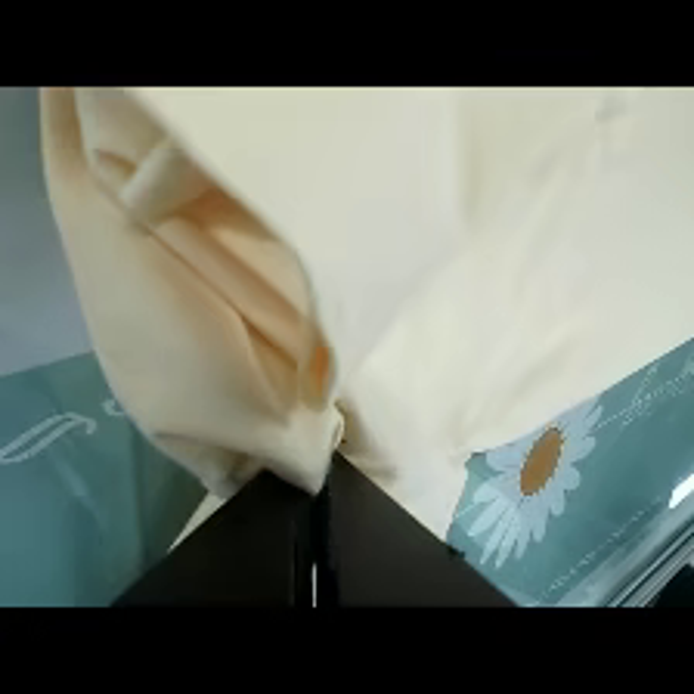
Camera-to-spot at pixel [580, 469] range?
43.1 cm.
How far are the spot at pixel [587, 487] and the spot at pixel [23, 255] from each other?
Approximately 37.7 cm.
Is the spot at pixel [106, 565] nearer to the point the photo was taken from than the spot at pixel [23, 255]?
Nope
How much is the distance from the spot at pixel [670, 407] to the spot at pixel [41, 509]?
It's about 44.0 cm.
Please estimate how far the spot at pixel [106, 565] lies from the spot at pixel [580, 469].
The distance is about 30.5 cm.
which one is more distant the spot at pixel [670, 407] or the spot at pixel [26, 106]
The spot at pixel [670, 407].
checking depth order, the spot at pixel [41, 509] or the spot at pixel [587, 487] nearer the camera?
Looks like the spot at pixel [41, 509].
